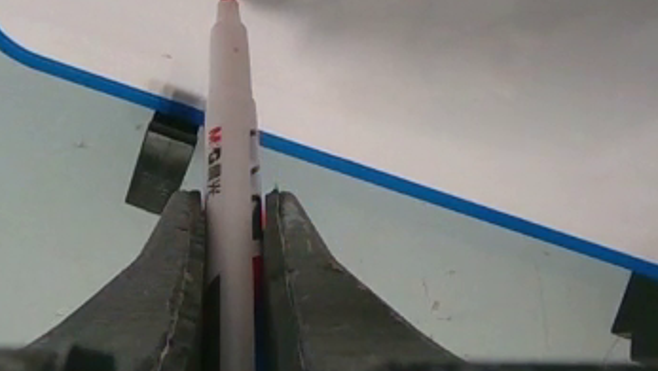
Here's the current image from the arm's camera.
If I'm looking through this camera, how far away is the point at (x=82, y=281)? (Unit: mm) 229
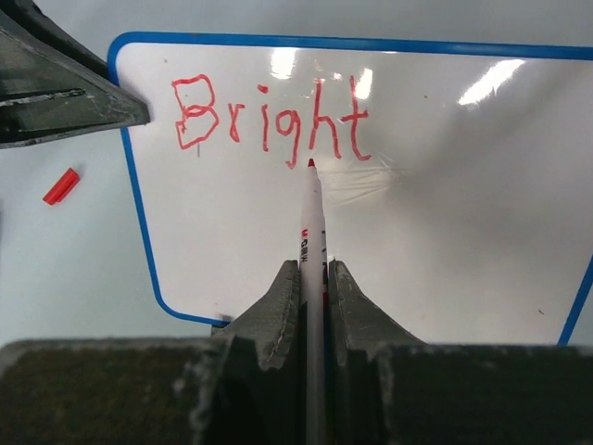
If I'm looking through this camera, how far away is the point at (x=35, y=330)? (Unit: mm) 363
